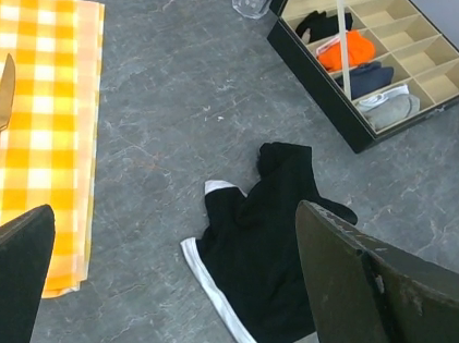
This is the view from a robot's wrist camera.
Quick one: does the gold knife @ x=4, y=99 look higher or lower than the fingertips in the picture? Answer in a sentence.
The gold knife @ x=4, y=99 is higher in the picture.
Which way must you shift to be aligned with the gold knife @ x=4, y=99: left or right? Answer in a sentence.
Horizontally, the gold knife @ x=4, y=99 is offset from the gripper to the left.
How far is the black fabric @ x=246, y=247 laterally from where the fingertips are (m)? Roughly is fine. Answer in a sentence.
In the left-right direction, the black fabric @ x=246, y=247 is displaced from the claw by 0.08 m right.
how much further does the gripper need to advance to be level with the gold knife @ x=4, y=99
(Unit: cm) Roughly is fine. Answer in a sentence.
In the gripper's forward direction, the gap from the tips to the gold knife @ x=4, y=99 measures 32 cm.
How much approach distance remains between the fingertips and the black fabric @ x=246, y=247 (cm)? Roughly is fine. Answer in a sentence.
In the gripper's forward direction, the gap from the tips to the black fabric @ x=246, y=247 measures 16 cm.
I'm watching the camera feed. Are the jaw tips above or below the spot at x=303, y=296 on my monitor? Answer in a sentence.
The jaw tips appear above the spot at x=303, y=296 in the photo.
